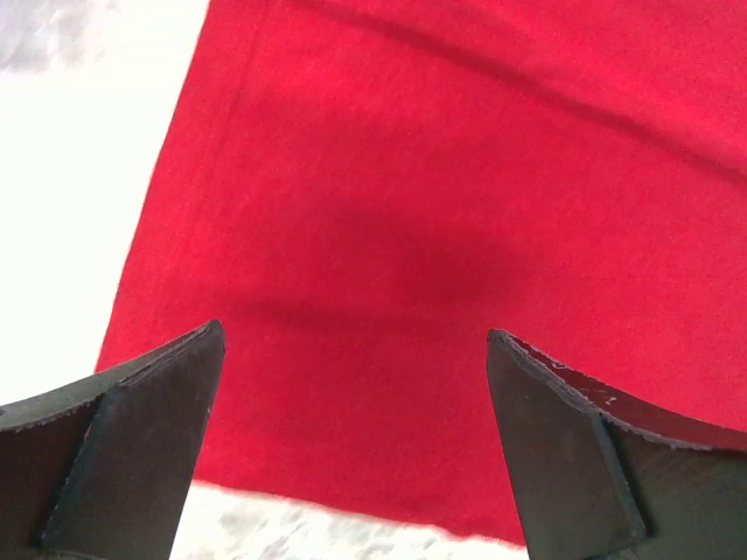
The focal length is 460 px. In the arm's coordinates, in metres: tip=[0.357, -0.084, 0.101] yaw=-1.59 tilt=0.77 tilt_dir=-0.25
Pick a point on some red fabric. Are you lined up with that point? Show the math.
Red fabric: at (392, 180)
Where the gripper would land if it went straight down: (324, 294)
Error right in the image ~ 0.034 m
Error up in the image ~ 0.058 m
Image right, in the arm's axes = (cos(yaw), sin(yaw)) = (cos(-1.59), sin(-1.59)) = (-0.019, -1.000)
Image up, in the arm's axes = (-sin(yaw), cos(yaw)) = (1.000, -0.019)
Move = error right * image right + error up * image up = 0.034 * (-0.019, -1.000) + 0.058 * (1.000, -0.019) = (0.057, -0.035) m
New position = tip + move = (0.357, -0.084) + (0.057, -0.035) = (0.414, -0.119) m
Length of the move = sqrt(0.057**2 + (-0.035)**2) = 0.067 m
Lined up (within 0.02 m)? 0.067 >= 0.02, so no
